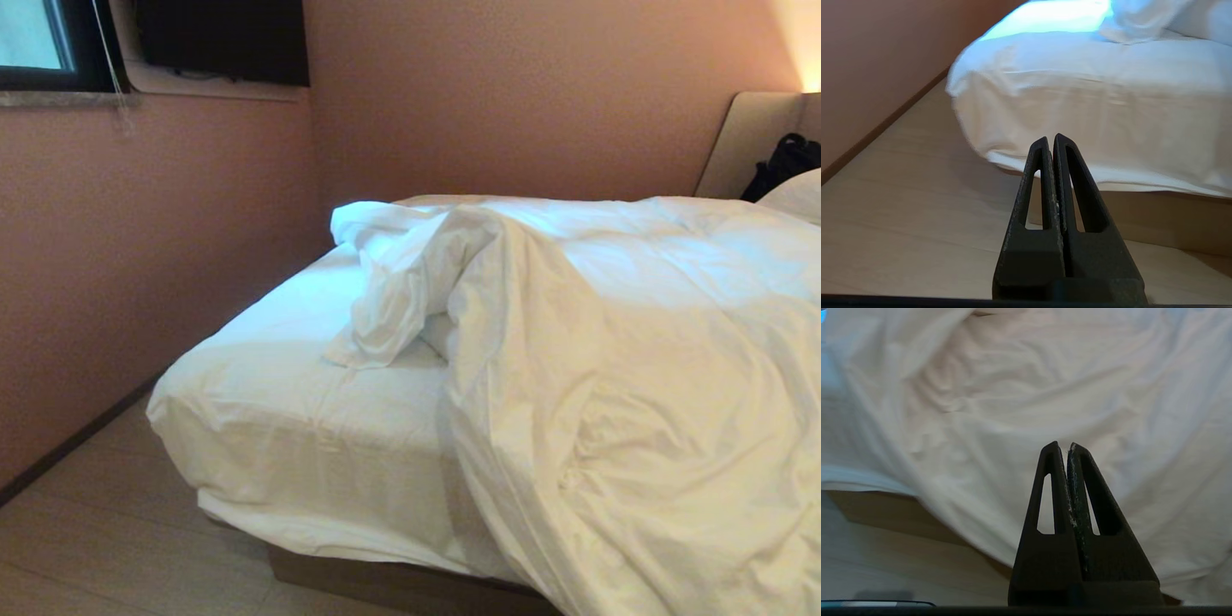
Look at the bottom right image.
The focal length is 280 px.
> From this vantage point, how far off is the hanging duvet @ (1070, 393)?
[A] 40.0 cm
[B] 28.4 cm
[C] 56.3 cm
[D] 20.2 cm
[A] 40.0 cm
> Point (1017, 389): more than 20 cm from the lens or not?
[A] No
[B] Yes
[B] Yes
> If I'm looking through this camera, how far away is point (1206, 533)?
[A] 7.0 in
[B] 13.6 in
[B] 13.6 in
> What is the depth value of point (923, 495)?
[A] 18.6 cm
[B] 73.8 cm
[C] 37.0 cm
[C] 37.0 cm
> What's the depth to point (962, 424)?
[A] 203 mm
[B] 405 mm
[B] 405 mm
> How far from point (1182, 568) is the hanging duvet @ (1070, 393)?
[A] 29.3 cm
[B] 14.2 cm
[A] 29.3 cm
